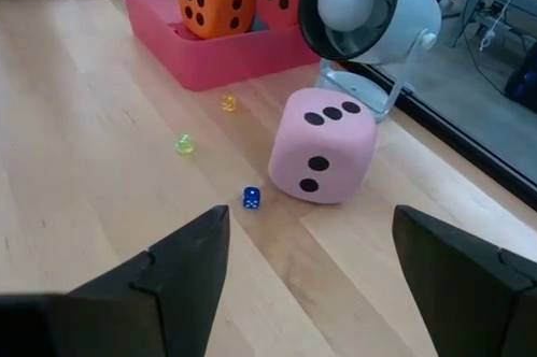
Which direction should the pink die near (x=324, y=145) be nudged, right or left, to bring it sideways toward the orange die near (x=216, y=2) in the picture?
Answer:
Left.
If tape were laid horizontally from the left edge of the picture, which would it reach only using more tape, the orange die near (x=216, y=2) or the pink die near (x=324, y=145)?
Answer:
The pink die.
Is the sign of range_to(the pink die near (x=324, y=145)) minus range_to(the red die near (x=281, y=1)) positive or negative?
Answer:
Negative.
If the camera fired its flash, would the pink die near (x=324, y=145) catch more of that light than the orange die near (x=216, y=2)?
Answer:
Yes.
